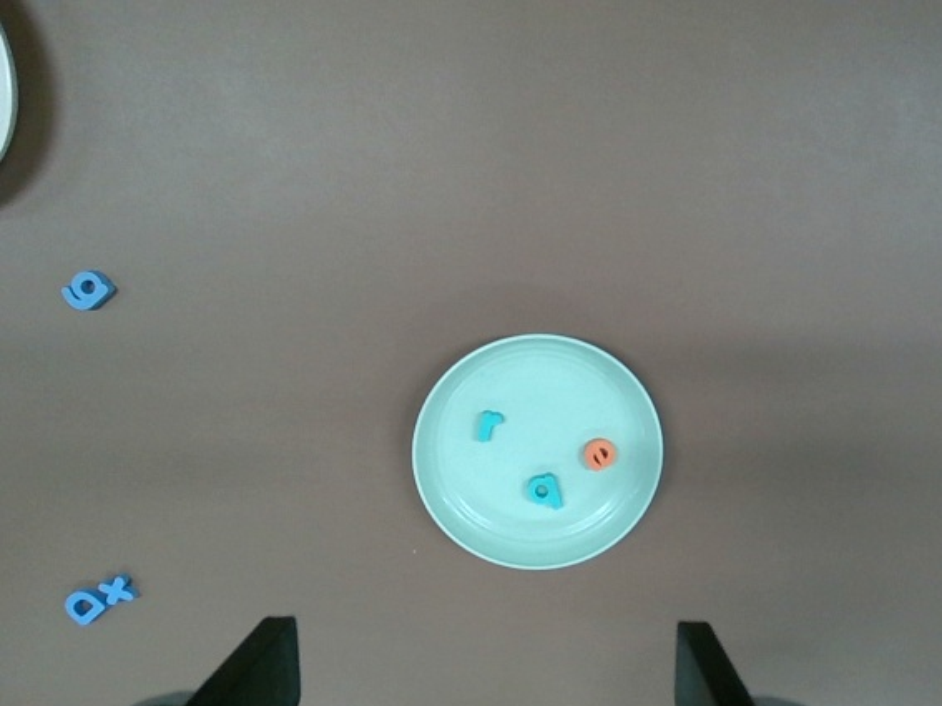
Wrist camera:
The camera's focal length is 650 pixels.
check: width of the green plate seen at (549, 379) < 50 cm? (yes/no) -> yes
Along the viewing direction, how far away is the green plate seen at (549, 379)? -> about 51.3 cm
